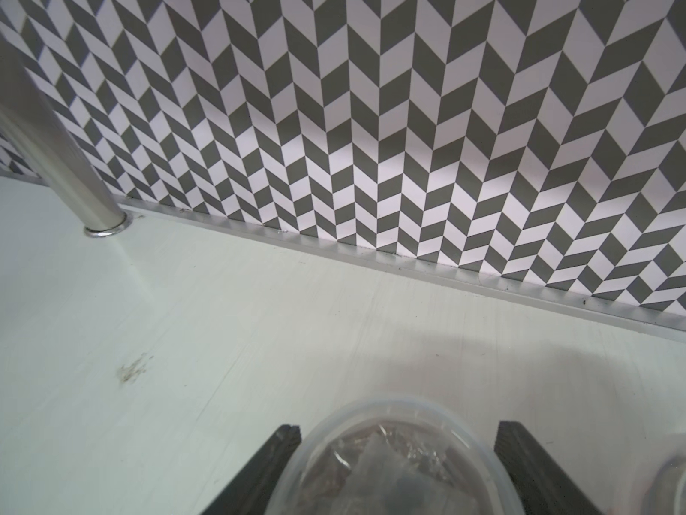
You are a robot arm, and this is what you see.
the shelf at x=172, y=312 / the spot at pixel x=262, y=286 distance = 6 cm
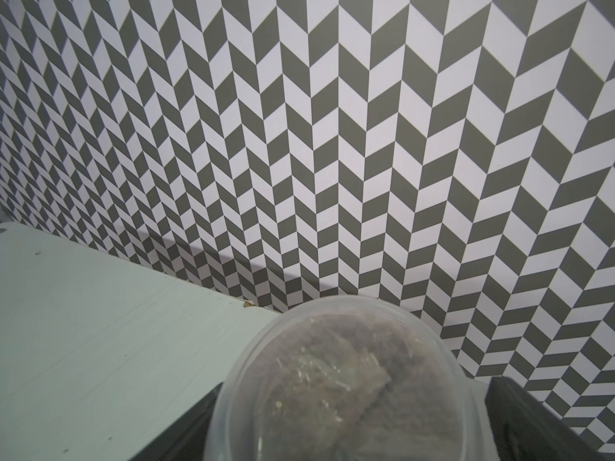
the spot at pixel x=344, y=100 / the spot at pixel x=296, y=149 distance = 6 cm
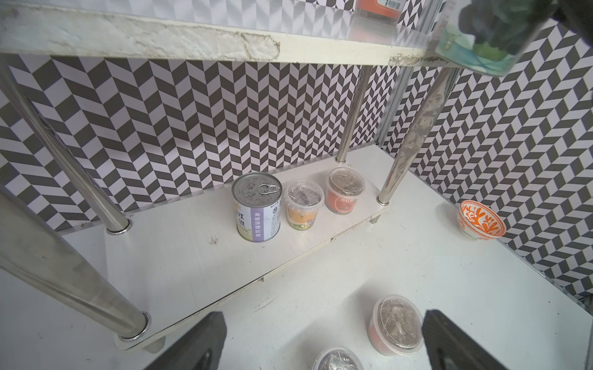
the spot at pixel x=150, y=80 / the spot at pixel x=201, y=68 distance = 8 cm
